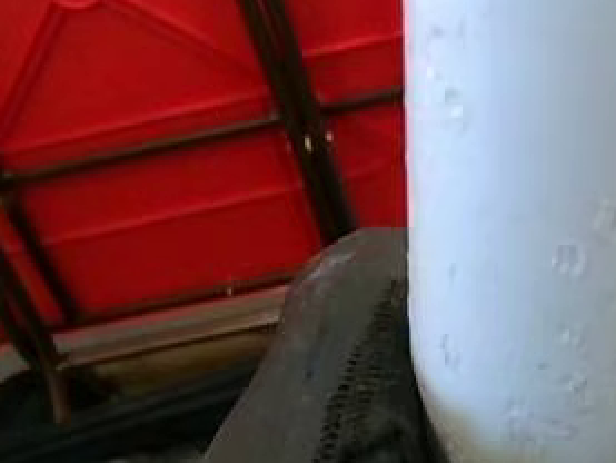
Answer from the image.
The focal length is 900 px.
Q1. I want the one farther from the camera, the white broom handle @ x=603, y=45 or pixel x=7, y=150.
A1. pixel x=7, y=150

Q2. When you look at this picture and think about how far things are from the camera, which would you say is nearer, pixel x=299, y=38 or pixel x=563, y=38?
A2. pixel x=563, y=38

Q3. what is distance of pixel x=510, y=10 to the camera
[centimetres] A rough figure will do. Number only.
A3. 6

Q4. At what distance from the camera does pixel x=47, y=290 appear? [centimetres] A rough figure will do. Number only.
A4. 109

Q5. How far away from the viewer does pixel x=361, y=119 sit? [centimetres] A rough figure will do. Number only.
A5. 95

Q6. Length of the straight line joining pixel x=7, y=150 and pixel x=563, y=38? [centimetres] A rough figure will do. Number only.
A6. 99

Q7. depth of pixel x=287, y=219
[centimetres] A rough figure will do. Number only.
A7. 103

